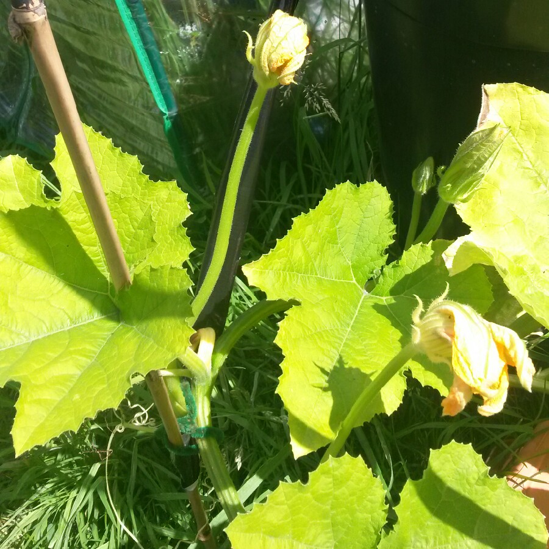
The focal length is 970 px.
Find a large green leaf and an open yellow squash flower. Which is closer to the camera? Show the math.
Large green leaf: at (351, 308), depth ≈ 78.1 cm
Open yellow squash flower: at (471, 354), depth ≈ 56.4 cm
Comparison: 56.4 < 78.1
Closer to the camera: open yellow squash flower
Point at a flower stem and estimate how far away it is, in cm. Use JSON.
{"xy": [229, 203], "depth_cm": 67.7}
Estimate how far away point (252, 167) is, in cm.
85.2
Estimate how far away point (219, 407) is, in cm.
96.3
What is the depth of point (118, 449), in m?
0.945
